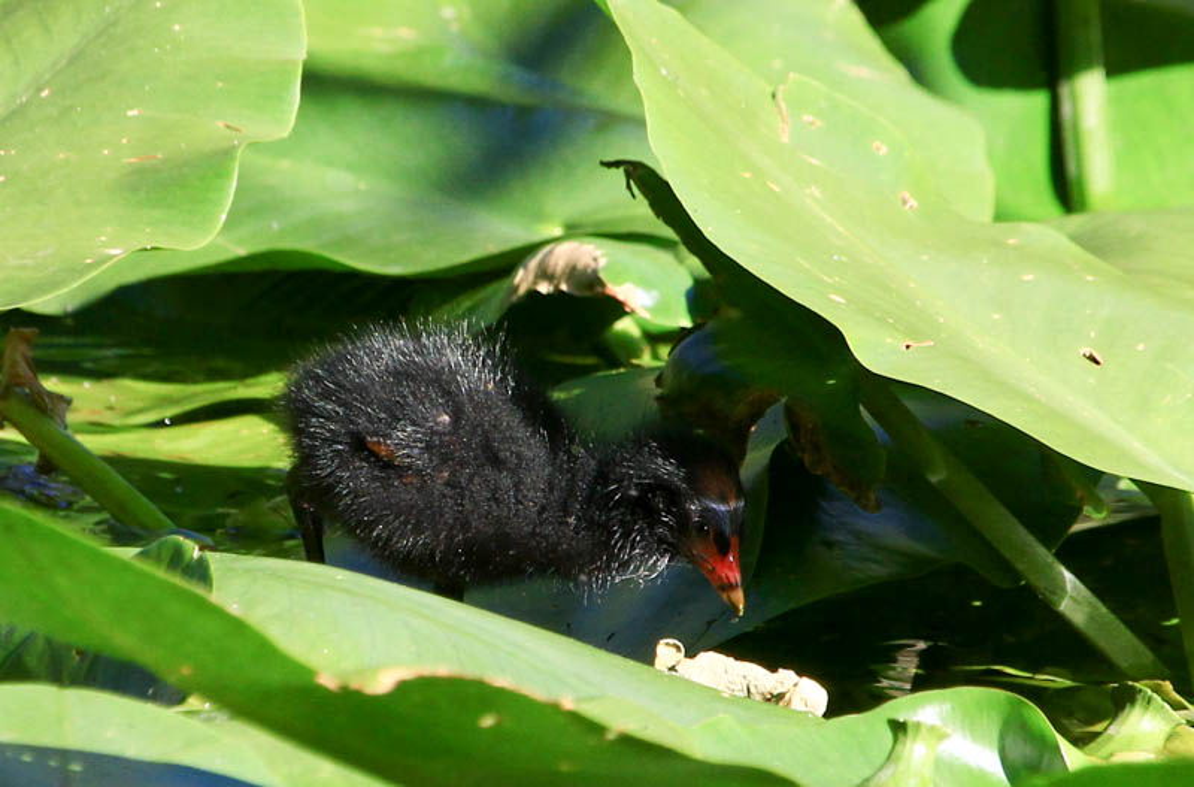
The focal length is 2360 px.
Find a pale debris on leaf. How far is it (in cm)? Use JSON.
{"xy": [742, 678], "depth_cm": 49.5}
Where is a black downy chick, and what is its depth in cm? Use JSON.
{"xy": [494, 474], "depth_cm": 60.9}
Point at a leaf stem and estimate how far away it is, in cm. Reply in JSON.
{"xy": [1008, 535], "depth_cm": 52.6}
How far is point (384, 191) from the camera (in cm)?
73.8
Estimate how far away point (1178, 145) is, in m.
0.774
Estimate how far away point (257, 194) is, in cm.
72.9
